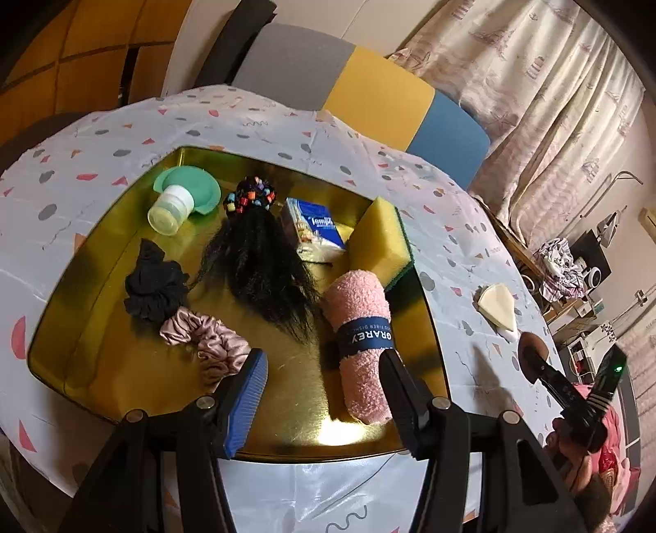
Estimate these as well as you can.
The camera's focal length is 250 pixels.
Query: Is the distance from the camera to the spot at pixel column 458, row 153 smaller than the distance from the camera to the spot at pixel column 260, row 142? True or false?
Result: False
Query: Which one is closer to the lens, the spot at pixel column 450, row 271 or the spot at pixel column 306, row 495, in this image?
Result: The spot at pixel column 306, row 495
Query: i need the depth for the spot at pixel column 493, row 176
Result: Approximately 1.017 metres
Query: If I'm looking through this camera, how far away is the spot at pixel column 408, row 283?
Result: Approximately 0.240 metres
Query: Distance of the spot at pixel column 524, row 336 from the lens?
Result: Approximately 0.255 metres
